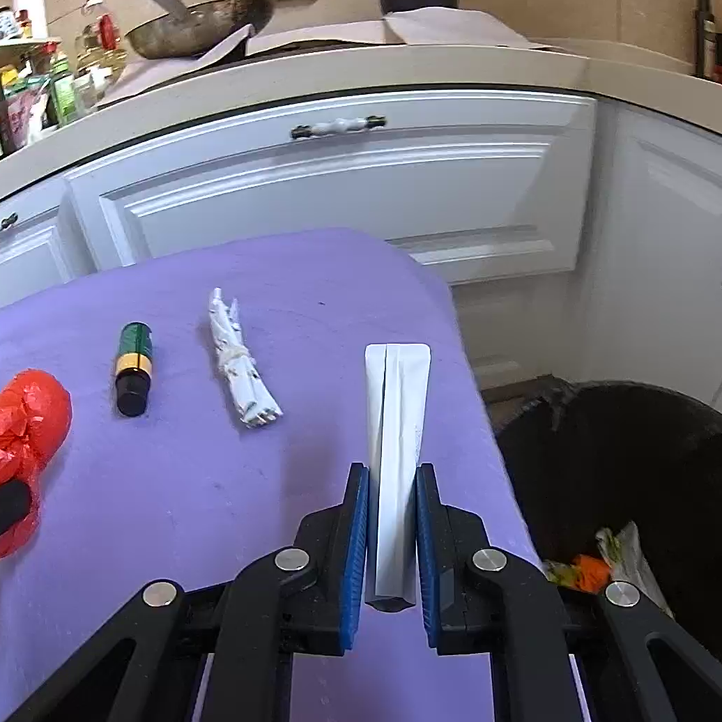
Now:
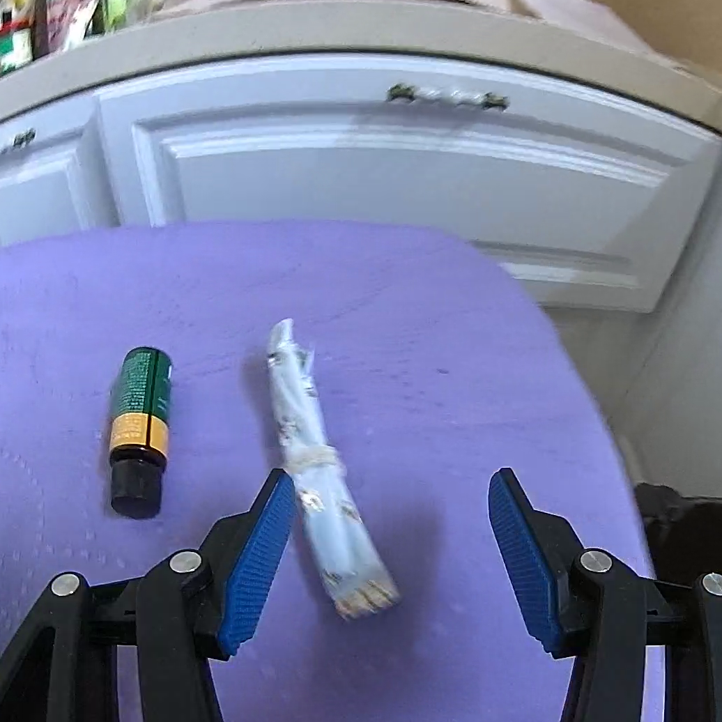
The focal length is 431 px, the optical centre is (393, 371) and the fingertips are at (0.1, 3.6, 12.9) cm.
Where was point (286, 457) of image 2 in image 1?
[219, 360]
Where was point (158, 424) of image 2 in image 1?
[145, 358]
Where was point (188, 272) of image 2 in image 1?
[157, 286]
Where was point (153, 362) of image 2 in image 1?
[139, 329]
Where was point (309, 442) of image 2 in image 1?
[231, 346]
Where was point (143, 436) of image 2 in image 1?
[135, 365]
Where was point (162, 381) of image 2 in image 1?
[146, 339]
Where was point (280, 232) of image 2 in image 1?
[220, 250]
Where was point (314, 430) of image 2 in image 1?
[235, 341]
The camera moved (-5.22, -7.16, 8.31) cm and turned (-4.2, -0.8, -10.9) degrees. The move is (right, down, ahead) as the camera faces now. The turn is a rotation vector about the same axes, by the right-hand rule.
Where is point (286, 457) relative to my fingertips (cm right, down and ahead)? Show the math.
In image 1: (219, 360)
Lens distortion: small
Corrected for the turn = (219, 360) rotated by (4.2, 0.8, 10.9) degrees = (233, 296)
Shift in y = 296 - 457 = -161 px
Pixels from centre = 296 - 371 = -75 px
Depth = (focal length × move down - pixels from centre × move ahead) / shift = (431 × (-7.16) - (-75) × 8.31) / (-161) = (-3085.96 - (-623.25)) / (-161) = -2462.71 / (-161) = 15.3 cm
Right of the camera ≈ -3.9 cm
Down from the camera ≈ 3.2 cm
Offset = (right, down, depth) - fingertips = (-3.9, 3.2, 15.3) - (0.1, 3.6, 12.9) = (-4.0, -0.4, 2.4) cm
Is that point where the fingertips would close? no
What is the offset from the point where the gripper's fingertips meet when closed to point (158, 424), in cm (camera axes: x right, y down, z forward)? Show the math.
In image 1: (145, 358)
Lens distortion: too large to triangulate
Depth ≈ 14.4 cm
Right of the camera ≈ -8.8 cm
Down from the camera ≈ 2.0 cm
Offset = (right, down, depth) - fingertips = (-8.8, 2.0, 14.4) - (0.1, 3.6, 12.9) = (-8.9, -1.6, 1.5) cm
Is that point where the fingertips would close? no
